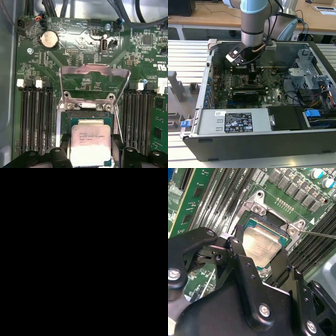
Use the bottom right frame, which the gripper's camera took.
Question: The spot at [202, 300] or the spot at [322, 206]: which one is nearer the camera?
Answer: spot at [202, 300]

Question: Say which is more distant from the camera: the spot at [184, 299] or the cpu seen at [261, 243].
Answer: cpu seen at [261, 243]

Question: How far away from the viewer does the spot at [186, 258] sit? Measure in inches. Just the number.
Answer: 3.1

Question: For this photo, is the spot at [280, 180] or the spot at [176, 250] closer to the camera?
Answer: spot at [176, 250]

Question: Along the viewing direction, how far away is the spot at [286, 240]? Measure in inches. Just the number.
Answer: 5.7

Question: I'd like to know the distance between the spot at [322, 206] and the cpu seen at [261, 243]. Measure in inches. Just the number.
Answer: 3.0

